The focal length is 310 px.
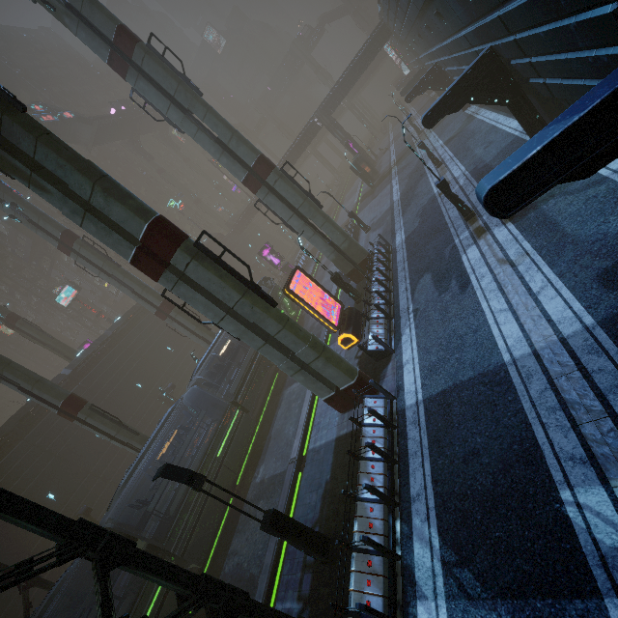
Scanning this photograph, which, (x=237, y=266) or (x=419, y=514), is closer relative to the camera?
(x=419, y=514)

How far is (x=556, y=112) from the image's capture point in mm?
12938

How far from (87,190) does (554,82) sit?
15595 millimetres

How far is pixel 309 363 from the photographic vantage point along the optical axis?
11898 millimetres

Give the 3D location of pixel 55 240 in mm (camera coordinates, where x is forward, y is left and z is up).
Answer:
(25000, 20508, 5508)

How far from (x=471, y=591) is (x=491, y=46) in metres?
18.5

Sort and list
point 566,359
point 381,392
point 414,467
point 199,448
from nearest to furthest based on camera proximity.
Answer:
point 566,359
point 414,467
point 381,392
point 199,448

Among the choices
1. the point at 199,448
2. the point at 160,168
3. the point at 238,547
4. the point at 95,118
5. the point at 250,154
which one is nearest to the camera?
the point at 238,547

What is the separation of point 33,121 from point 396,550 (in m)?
15.3

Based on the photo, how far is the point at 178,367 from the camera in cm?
3847

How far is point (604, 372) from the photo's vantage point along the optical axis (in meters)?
6.72

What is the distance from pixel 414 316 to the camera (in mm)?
13844

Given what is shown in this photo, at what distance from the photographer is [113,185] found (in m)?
9.34

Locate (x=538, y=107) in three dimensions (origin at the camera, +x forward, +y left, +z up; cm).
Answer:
(1441, -1070, 939)

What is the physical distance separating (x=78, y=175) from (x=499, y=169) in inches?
427

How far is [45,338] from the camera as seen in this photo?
111 ft

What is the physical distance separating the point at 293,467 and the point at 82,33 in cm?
2457

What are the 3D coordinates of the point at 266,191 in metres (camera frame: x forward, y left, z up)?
(19.20, 2.67, 7.29)

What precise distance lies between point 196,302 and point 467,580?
1050 centimetres

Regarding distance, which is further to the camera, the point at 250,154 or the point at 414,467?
the point at 250,154

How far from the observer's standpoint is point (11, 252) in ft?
172

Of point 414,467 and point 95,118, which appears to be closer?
point 414,467

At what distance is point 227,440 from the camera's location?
18.8 metres
